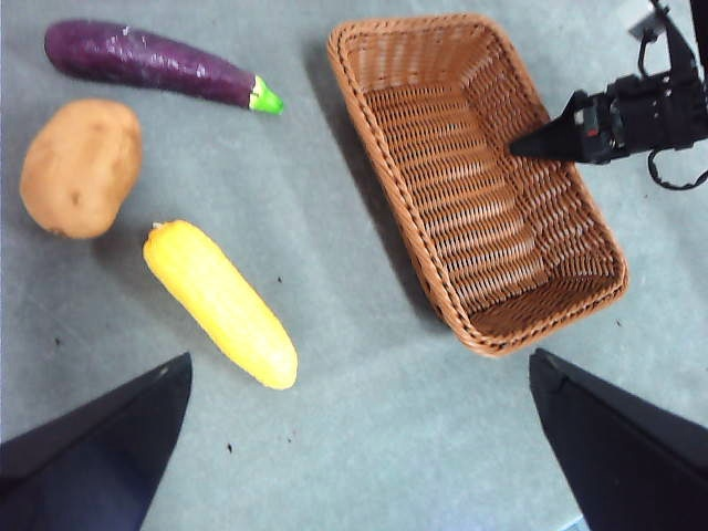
Q1. is the surface at 20,190 closer than 600 millimeters to the camera
(yes/no)
A1. Yes

Q2. How much distance separates the camera from the surface at 279,351? (in millimeters) Just the number.
A2. 326

Q3. Which is more close to camera, the surface at 590,449 or the surface at 423,198?
A3. surface at 590,449

Q4. The surface at 340,180 — depth? (in millimeters) Just the number.
A4. 434

Q5. depth from camera for the surface at 325,245
(in millimeters) Just the number.
A5. 406

